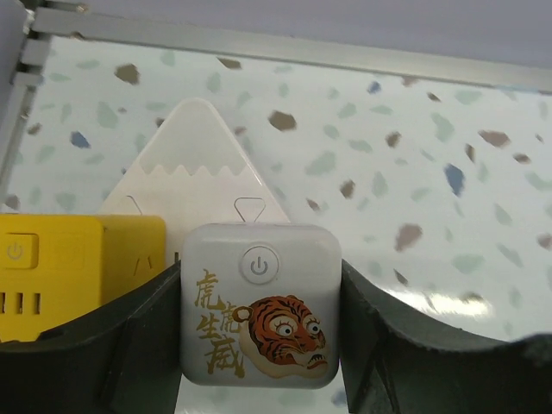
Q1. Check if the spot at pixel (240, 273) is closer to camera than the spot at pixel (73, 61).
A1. Yes.

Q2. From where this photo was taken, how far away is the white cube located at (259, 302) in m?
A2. 0.112

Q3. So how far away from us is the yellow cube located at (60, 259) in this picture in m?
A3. 0.112

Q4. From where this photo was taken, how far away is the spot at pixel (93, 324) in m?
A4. 0.078

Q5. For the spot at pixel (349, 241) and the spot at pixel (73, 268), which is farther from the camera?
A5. spot at pixel (349, 241)

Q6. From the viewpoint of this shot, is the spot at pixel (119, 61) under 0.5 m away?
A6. Yes.

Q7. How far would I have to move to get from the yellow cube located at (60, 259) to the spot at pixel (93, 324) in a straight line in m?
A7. 0.047

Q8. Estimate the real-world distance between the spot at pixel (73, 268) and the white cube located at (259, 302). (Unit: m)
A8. 0.063

